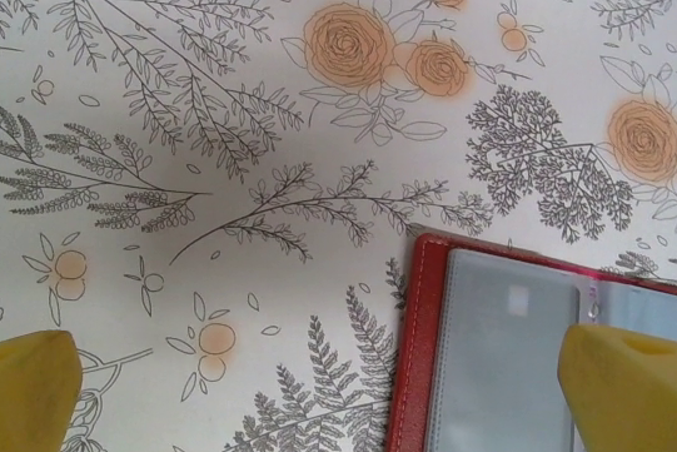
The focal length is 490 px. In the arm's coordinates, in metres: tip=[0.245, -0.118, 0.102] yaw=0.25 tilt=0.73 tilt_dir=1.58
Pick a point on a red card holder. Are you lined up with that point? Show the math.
Red card holder: at (433, 248)
Spot straight below the gripper: (267, 323)
Error right in the picture ≈ 0.065 m
Error up in the picture ≈ 0.027 m
Picture right, in the arm's axes = (cos(yaw), sin(yaw)) = (cos(0.25), sin(0.25)) = (0.969, 0.247)
Picture up, in the arm's axes = (-sin(yaw), cos(yaw)) = (-0.247, 0.969)
Move = error right · picture right + error up · picture up = 0.065 · (0.969, 0.247) + 0.027 · (-0.247, 0.969) = (0.056, 0.042) m
New position = tip + move = (0.245, -0.118) + (0.056, 0.042) = (0.301, -0.076) m
Length of the move = √(0.056² + 0.042²) = 0.070 m
Lined up (within 0.02 m)? 0.070 ≥ 0.02, so no
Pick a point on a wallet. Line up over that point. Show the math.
Wallet: at (479, 405)
Spot straight below the gripper: (267, 323)
Error right in the picture ≈ 0.082 m
Error up in the picture ≈ -0.032 m
Picture right, in the arm's axes = (cos(yaw), sin(yaw)) = (cos(0.25), sin(0.25)) = (0.969, 0.247)
Picture up, in the arm's axes = (-sin(yaw), cos(yaw)) = (-0.247, 0.969)
Move = error right · picture right + error up · picture up = 0.082 · (0.969, 0.247) + (-0.032) · (-0.247, 0.969) = (0.087, -0.011) m
New position = tip + move = (0.245, -0.118) + (0.087, -0.011) = (0.332, -0.129) m
Length of the move = √(0.087² + (-0.011)²) = 0.088 m
Already lined up (within 0.02 m)? 0.088 ≥ 0.02, so no
